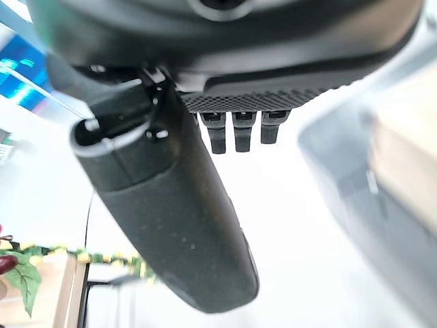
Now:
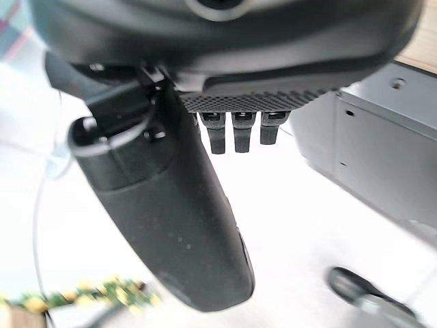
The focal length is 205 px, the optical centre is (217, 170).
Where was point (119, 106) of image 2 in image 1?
on the gripper
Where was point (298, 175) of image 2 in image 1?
[322, 211]
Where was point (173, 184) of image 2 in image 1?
on the gripper
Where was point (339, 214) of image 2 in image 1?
[353, 260]
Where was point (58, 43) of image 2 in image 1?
on the gripper
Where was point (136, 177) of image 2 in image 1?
on the gripper
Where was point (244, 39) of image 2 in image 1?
on the gripper
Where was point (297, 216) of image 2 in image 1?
[311, 250]
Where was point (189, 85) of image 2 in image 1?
on the gripper
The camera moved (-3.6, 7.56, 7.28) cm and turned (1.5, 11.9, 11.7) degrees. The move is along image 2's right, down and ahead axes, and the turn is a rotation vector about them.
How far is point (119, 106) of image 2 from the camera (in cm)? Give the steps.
Match in image 1: it moves with the camera, so can't triangulate
Depth by eye ≈ 5.4 cm
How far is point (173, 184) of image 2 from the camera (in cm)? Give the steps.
Match in image 1: it moves with the camera, so can't triangulate
Depth by eye ≈ 6.6 cm
